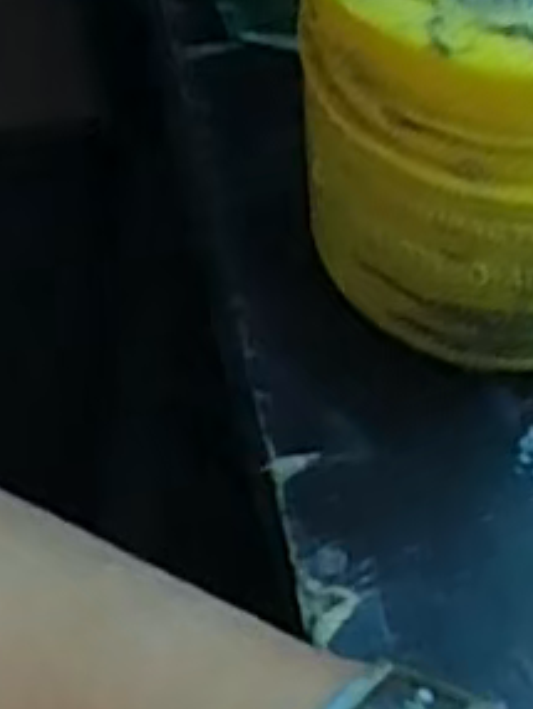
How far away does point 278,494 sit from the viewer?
1.026ft

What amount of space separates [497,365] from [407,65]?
87 mm

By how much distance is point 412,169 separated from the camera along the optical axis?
0.906 ft

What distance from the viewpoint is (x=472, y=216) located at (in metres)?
0.27

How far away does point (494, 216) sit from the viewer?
0.27m

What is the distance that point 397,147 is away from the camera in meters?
0.27

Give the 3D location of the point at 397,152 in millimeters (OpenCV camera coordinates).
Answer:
(26, -39, 274)

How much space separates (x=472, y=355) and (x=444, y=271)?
32 mm

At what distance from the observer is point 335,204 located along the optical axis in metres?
0.30

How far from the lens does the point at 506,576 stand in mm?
301

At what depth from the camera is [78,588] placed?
0.791 feet

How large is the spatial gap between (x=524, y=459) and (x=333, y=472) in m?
0.04

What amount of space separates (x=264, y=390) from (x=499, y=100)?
4.02 inches

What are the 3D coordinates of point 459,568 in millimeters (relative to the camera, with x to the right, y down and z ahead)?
(43, 47, 304)

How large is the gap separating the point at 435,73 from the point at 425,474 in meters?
0.10

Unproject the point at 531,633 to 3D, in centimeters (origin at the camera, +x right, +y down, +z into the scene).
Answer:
(5.7, 6.0, 29.2)

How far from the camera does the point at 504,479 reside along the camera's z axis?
31.3 centimetres
